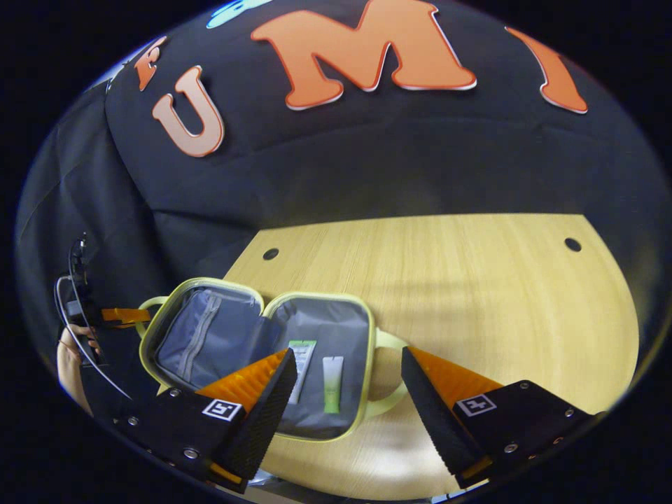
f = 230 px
The camera is separated from the wooden table at pixel (487, 301) by 0.352 meters.
From where the picture was taken, the point at (397, 335) is about 0.368 meters away.
Comparing the point at (263, 185) and the point at (475, 229), the smaller distance from the camera belongs to the point at (475, 229).
Ranking the point at (220, 220) and the point at (306, 92) by depth, the farther comes out as the point at (220, 220).
The range from the camera to the point at (185, 269) is 0.828 meters.
The scene depth at the point at (322, 107) is 0.366 meters.
A straight line from the point at (263, 185) to the wooden table at pixel (487, 301) would be 0.625 meters long.
